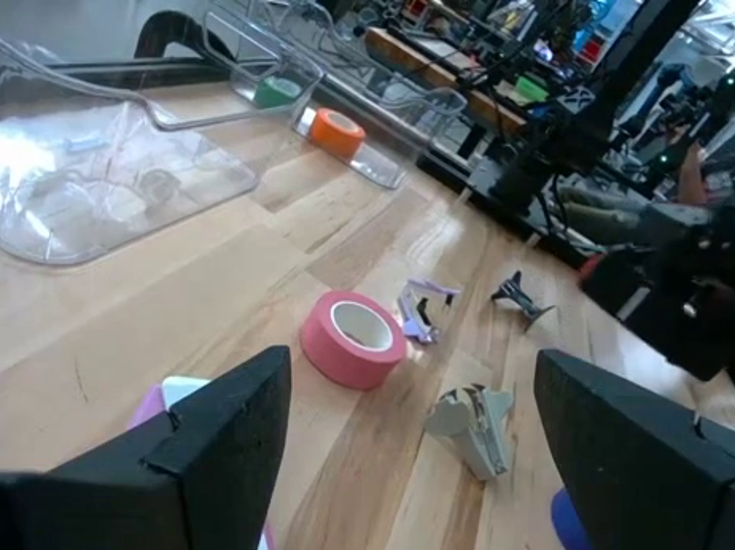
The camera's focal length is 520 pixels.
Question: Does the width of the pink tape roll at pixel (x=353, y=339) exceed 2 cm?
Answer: yes

